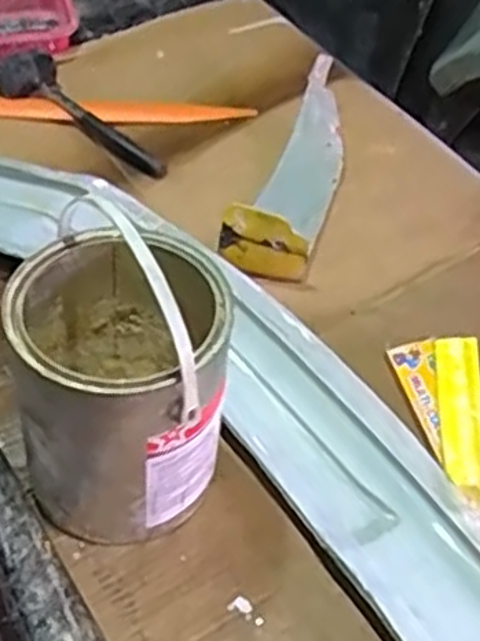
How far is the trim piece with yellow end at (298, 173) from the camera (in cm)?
99.9
